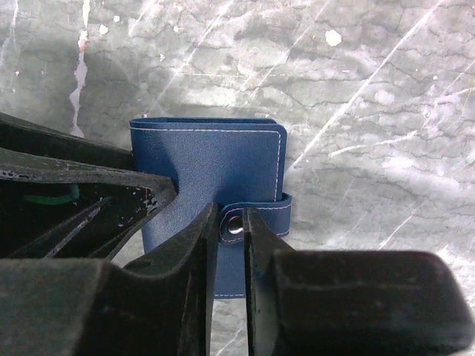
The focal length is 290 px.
By how much should the gripper move forward to bring its tips level with the card holder at pixel 225,162?
=> 0.014m
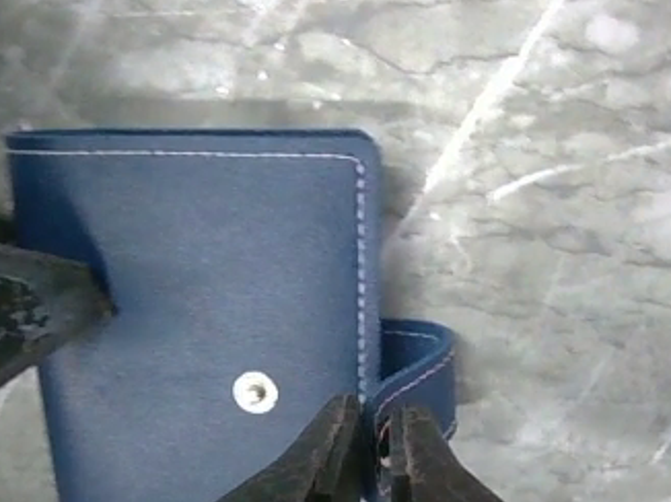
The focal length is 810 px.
By how much should the gripper move forward to bring its tips level with the card holder at pixel 231,243?
=> 0.030m
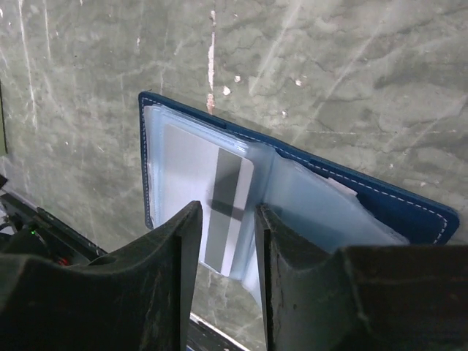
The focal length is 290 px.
By how much should the gripper move forward to bring its tips level with the thin credit card at pixel 203,172?
=> 0.014m
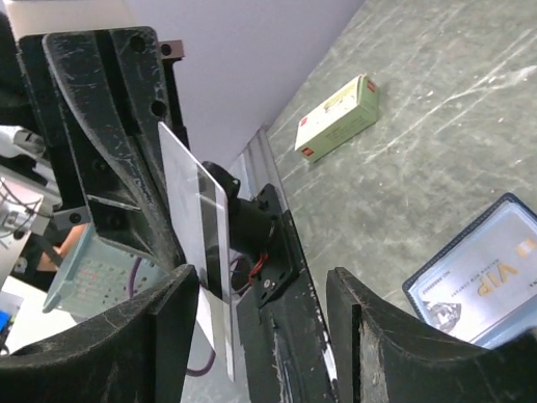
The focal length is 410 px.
By how much should the gripper move forward to bring its tips level with the pale grey credit card?
=> 0.061m
